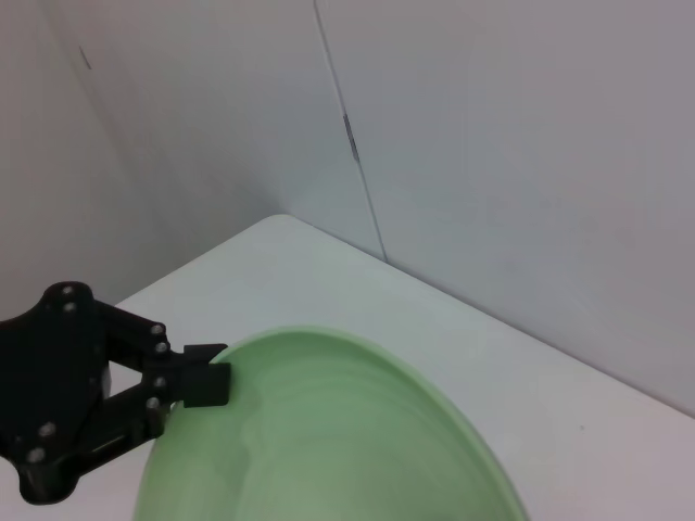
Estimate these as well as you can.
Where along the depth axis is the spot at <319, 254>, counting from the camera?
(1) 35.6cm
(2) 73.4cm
(2) 73.4cm

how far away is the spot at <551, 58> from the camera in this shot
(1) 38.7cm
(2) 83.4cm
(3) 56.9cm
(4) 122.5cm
(1) 38.7cm

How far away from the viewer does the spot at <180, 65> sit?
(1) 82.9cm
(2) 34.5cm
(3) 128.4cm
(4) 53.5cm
(1) 82.9cm

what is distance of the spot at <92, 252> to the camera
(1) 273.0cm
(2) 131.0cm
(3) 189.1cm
(2) 131.0cm

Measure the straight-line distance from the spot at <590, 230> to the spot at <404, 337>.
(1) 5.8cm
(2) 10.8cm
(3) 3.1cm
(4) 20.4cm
(4) 20.4cm

